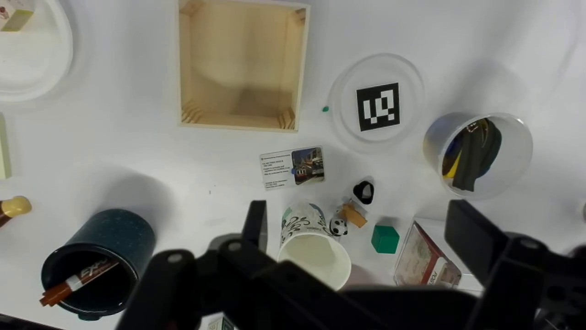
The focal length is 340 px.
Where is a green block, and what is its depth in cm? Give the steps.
Position in the image: (385, 235)
Opposite edges: (383, 253), (387, 225)
Span in pixels = sqrt((387 - 383)**2 + (253 - 225)**2) = 28 px
True span ~ 4.0 cm
Depth = focal length * true span / span in pixels = 340 * 4.0 / 28 = 48.6 cm
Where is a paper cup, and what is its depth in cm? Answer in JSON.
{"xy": [312, 249], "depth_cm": 47.9}
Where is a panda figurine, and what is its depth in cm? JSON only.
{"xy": [339, 225], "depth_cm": 48.5}
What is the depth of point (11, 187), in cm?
43.3
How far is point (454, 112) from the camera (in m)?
0.453
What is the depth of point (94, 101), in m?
0.405
